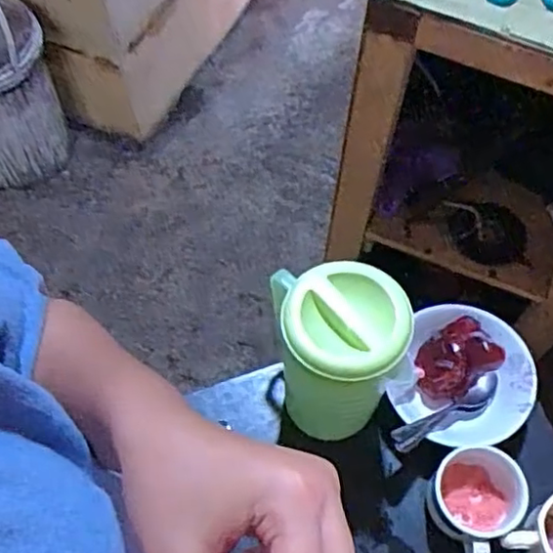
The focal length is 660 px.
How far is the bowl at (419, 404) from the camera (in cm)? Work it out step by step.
Endpoints: (387, 386), (537, 386)
Physical span ≈ 15.8 cm
Span in pixels = 537 - 387 = 150 px
Depth = focal length * physical span / span in pixels = 660 * 15.8 / 150 = 69.5 cm
